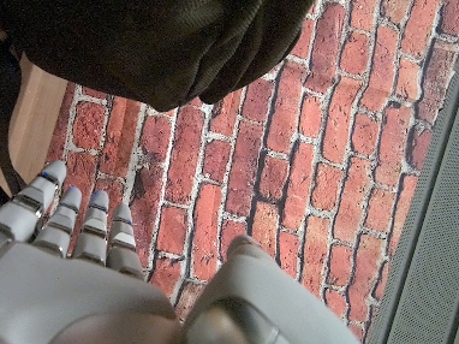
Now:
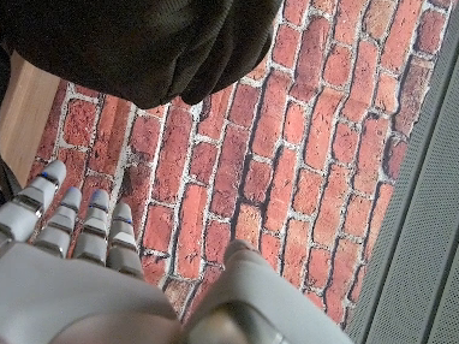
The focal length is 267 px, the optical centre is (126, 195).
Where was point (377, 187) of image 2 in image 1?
[401, 178]
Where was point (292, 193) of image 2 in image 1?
[310, 188]
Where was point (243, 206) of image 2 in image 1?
[259, 204]
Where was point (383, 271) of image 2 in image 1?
[405, 266]
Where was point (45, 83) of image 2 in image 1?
[52, 87]
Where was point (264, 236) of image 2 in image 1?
[282, 234]
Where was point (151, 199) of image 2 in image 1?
[165, 200]
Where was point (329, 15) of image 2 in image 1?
[345, 0]
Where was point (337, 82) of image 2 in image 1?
[354, 71]
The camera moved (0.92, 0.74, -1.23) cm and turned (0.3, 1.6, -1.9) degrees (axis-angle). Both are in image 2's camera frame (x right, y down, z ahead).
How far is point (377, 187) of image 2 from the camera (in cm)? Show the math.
Match in image 1: (401, 178)
Lens distortion: small
Without the rotation = (401, 178) rotated by (-0.3, -1.6, 1.9) degrees = (386, 189)
Parallax in x = 386 - 377 = 9 px, too small to triangulate
Estimated depth: about 64.1 cm
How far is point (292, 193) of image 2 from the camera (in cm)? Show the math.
Match in image 1: (310, 188)
Lens distortion: small
Without the rotation = (310, 188) rotated by (-0.3, -1.6, 1.9) degrees = (299, 195)
Parallax in x = 299 - 292 = 7 px, too small to triangulate
Estimated depth: about 61.8 cm
